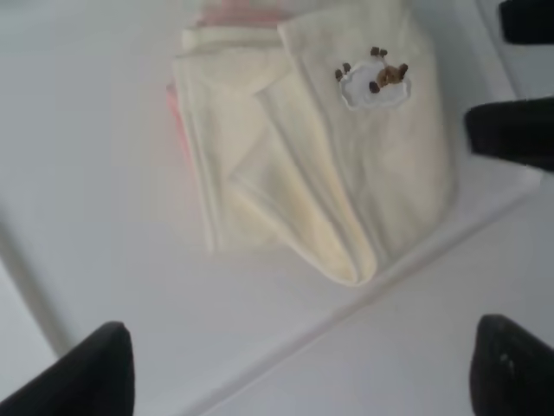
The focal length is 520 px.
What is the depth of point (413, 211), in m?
0.294
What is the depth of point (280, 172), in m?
0.279
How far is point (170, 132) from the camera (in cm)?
33.0
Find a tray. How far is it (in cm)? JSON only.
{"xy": [105, 217], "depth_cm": 31.2}
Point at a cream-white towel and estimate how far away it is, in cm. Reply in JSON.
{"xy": [320, 155], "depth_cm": 27.9}
